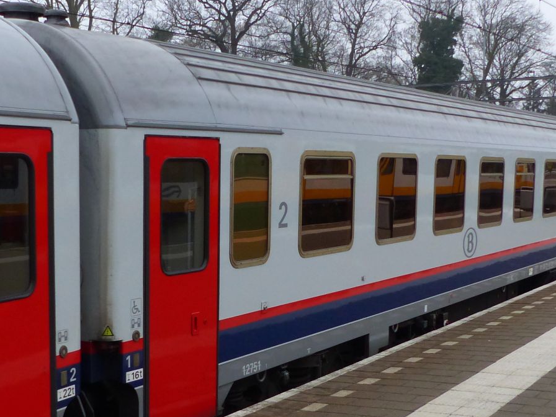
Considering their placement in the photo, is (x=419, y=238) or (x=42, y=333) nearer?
(x=42, y=333)

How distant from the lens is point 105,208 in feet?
15.8

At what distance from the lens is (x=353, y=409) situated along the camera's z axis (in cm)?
588

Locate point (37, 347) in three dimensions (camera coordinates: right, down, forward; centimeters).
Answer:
(-134, 77, 437)

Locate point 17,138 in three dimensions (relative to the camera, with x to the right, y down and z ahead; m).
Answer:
(-1.42, -0.38, 4.26)

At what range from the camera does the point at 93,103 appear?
16.0 ft

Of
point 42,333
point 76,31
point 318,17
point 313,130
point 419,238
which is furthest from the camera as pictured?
point 318,17

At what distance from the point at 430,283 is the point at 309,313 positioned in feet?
8.81

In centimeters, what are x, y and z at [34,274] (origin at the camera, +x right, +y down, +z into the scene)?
(-135, 37, 436)

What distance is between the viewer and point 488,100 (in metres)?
45.8

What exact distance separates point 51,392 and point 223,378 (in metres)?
1.56

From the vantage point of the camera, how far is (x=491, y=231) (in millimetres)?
10702

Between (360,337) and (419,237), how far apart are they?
1503 millimetres

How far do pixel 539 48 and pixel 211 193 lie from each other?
4565 centimetres

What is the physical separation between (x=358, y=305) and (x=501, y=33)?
42.3 metres

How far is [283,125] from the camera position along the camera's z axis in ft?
21.0

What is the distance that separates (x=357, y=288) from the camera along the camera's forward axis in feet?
24.7

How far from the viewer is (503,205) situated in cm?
1099

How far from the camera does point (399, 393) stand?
632 centimetres

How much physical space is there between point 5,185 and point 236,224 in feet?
6.58

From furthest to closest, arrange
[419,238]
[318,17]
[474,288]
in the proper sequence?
[318,17] → [474,288] → [419,238]

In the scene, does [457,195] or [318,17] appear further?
[318,17]

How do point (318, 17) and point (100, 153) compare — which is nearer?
point (100, 153)
